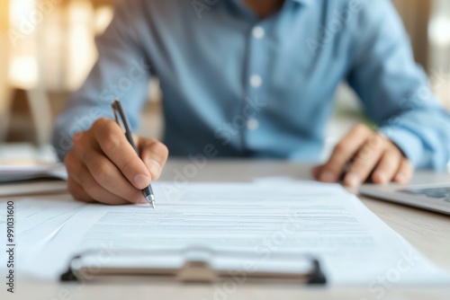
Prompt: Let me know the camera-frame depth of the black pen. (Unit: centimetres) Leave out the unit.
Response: 63

